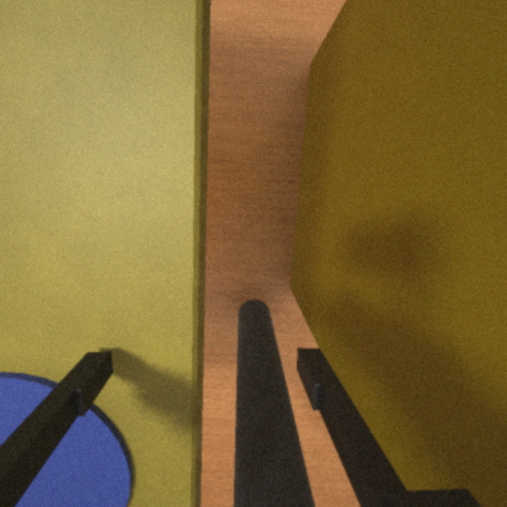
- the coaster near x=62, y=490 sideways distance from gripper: Left: 0.07 metres
